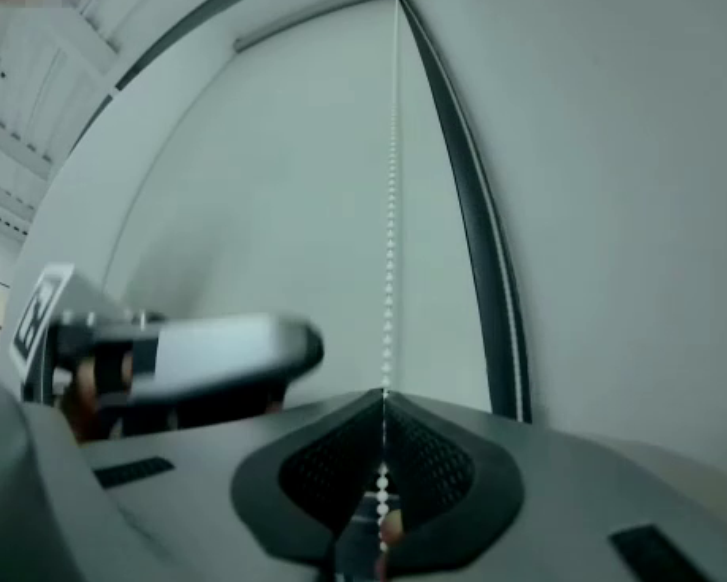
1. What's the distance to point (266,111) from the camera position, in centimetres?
40.0 centimetres
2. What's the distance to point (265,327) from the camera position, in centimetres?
9.3 centimetres
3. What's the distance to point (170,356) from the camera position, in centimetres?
7.9 centimetres
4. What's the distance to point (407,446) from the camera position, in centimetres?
8.9 centimetres
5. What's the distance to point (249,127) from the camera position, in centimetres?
39.9 centimetres
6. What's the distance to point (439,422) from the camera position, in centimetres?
7.7 centimetres
